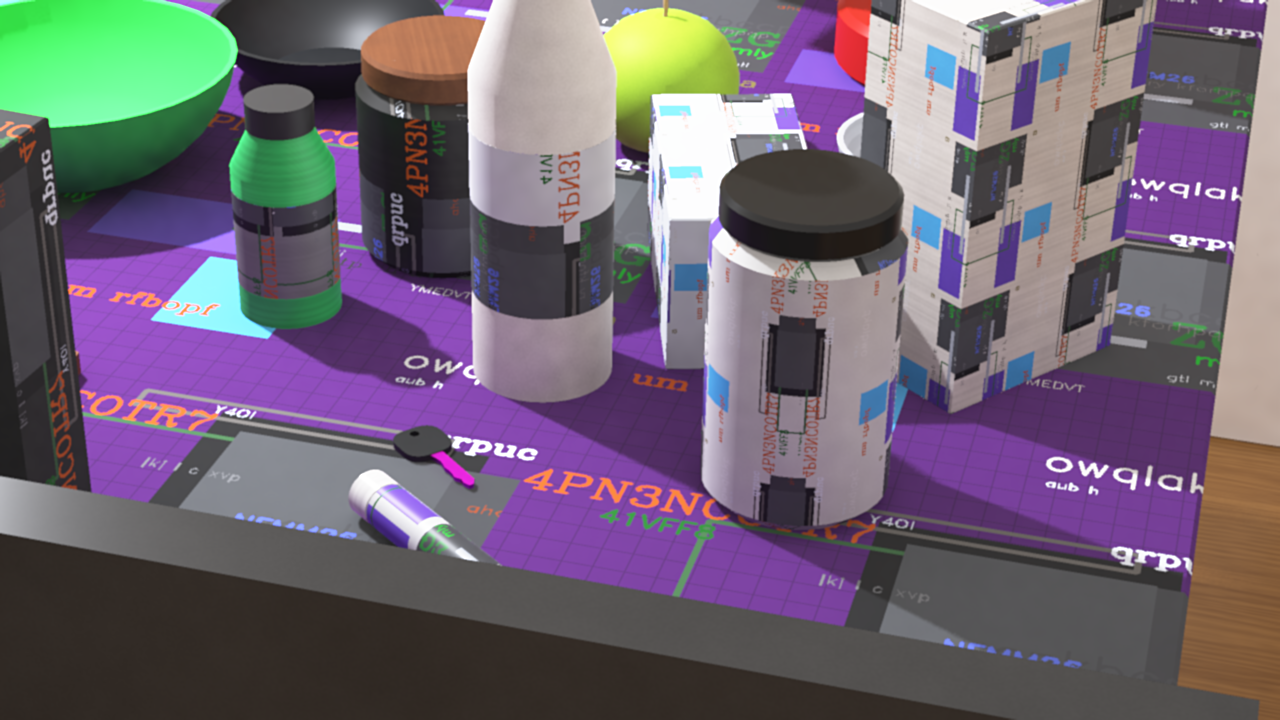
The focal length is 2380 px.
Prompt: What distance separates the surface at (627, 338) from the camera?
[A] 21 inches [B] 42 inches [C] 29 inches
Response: [B] 42 inches

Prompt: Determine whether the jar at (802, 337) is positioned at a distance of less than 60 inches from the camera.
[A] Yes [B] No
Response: [A] Yes

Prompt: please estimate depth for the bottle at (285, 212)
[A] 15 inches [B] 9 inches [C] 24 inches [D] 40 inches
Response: [D] 40 inches

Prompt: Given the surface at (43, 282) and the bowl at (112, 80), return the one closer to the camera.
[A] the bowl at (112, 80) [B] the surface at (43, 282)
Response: [B] the surface at (43, 282)

